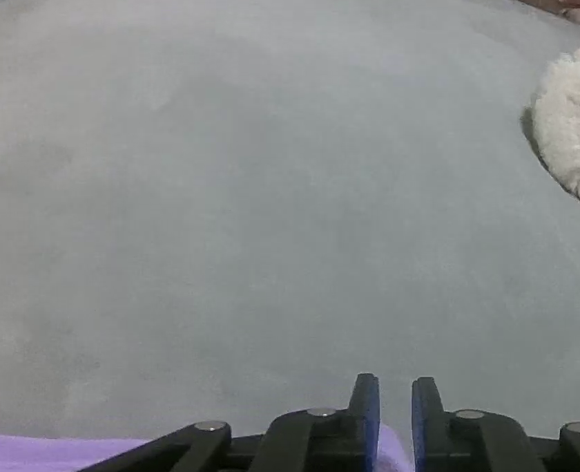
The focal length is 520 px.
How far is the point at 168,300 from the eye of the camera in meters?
0.229

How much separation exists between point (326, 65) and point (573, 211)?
268 millimetres

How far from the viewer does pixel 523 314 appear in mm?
265

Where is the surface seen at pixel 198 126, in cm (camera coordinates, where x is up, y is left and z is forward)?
(7.6, 6.5, 34.9)

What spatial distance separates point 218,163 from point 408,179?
0.429ft

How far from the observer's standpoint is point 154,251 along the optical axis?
250 mm

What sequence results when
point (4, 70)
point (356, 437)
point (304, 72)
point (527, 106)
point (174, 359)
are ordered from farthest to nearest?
1. point (527, 106)
2. point (304, 72)
3. point (4, 70)
4. point (174, 359)
5. point (356, 437)

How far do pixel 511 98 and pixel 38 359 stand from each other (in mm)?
545

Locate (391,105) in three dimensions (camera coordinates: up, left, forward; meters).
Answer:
(0.117, -0.087, 0.441)

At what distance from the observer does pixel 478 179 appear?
0.375 m

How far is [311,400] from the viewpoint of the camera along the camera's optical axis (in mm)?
203

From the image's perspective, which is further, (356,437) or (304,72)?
(304,72)

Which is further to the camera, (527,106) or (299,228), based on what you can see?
(527,106)

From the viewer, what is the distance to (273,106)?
391mm

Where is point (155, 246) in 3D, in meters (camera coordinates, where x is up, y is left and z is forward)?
(-0.005, 0.068, 0.253)

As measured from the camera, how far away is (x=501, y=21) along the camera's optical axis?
885 mm

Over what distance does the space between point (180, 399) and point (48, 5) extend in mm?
514

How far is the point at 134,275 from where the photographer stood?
0.237 metres

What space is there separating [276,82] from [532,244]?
24.9cm

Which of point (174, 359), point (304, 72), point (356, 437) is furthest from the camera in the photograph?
point (304, 72)

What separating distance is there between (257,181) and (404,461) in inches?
7.48

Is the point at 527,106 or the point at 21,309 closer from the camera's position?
the point at 21,309

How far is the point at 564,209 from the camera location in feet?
1.211
